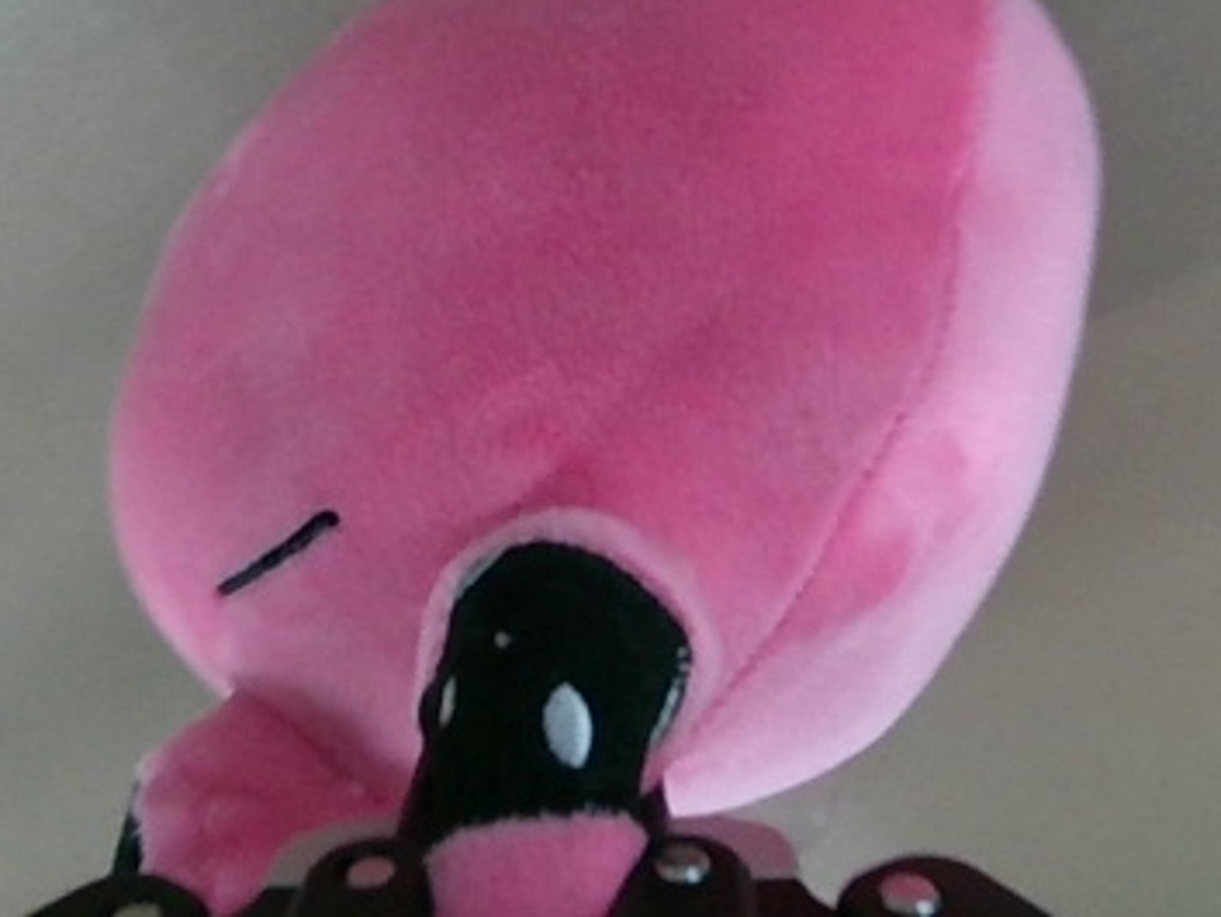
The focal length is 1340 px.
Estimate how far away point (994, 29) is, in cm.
18.3
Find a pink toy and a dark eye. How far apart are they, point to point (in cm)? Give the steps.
Pink toy: pixel (586, 420), depth ≈ 15.2 cm
Dark eye: pixel (271, 558), depth ≈ 16.9 cm
Difference across the image ≈ 4.5 cm
Depth difference = 16.9 − 15.2 = 1.7 cm
Total distance = √(difference across the image² + depth difference²) = √(4.5² + 1.7²) = 4.8 cm
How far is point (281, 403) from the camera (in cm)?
17.1
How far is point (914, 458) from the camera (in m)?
0.164
